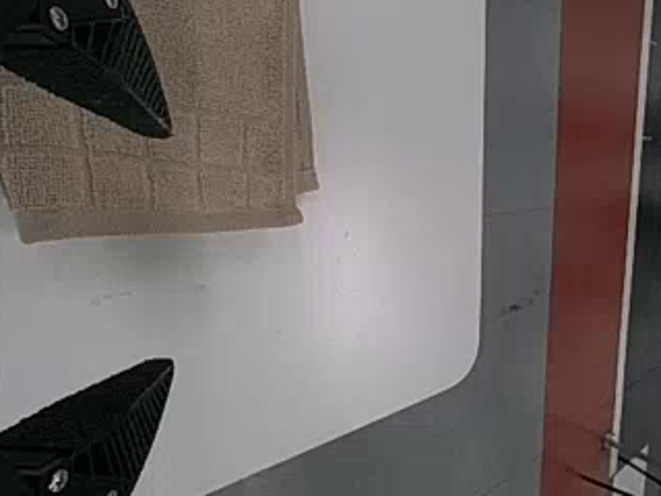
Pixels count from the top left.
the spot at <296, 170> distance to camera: 0.295 m
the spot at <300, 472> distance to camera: 1.350 m
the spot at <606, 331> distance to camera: 2.481 m
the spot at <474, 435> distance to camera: 1.830 m
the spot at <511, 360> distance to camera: 1.923 m
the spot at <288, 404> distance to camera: 0.322 m
